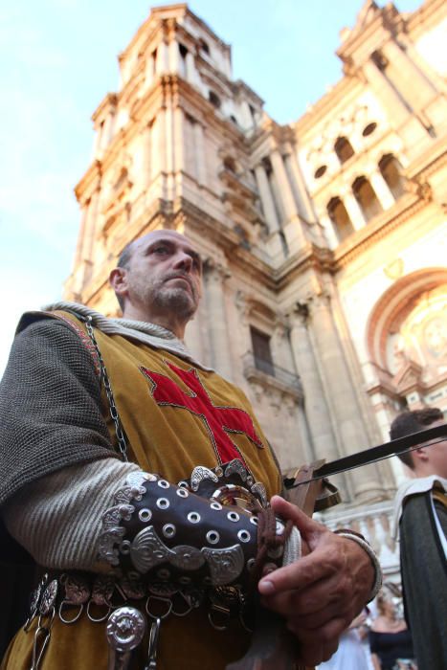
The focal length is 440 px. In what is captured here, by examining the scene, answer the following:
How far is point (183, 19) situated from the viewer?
2461cm

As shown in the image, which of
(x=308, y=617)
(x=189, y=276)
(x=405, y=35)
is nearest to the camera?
(x=308, y=617)

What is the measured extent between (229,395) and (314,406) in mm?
10310

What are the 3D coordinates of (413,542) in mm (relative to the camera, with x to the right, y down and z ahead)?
(962, 1052, 2238)

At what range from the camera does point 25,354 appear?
1361 millimetres

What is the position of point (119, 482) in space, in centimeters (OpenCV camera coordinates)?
(-24, 35, 103)

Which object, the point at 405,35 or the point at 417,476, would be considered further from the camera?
the point at 405,35

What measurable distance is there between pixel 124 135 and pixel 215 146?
398 cm

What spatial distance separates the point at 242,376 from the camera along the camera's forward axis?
1093 centimetres

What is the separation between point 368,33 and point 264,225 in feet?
25.0

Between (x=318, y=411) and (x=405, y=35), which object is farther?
(x=405, y=35)

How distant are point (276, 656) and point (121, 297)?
193cm

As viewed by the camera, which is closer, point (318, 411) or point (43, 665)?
point (43, 665)

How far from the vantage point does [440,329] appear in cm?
1191

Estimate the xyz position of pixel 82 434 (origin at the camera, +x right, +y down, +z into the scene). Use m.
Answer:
(-0.35, 0.25, 1.11)

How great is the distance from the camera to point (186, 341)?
970cm

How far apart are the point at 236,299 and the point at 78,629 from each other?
12.0 m

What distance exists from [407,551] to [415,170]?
12089mm

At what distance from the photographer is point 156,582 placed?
1018mm

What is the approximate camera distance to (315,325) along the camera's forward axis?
43.5 ft

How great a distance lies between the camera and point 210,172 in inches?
620

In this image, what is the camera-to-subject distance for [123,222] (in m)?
15.4

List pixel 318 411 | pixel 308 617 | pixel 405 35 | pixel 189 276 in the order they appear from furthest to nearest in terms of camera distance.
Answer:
pixel 405 35 → pixel 318 411 → pixel 189 276 → pixel 308 617
